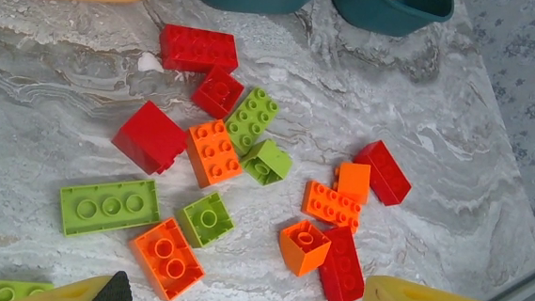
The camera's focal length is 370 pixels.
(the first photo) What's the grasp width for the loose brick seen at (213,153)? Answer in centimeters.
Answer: 3.6 centimeters.
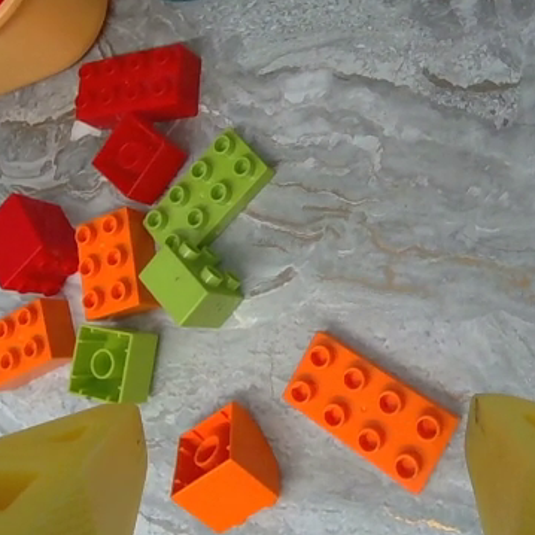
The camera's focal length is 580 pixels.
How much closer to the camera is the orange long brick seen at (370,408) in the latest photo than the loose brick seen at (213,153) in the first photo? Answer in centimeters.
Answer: 6.9 centimeters.
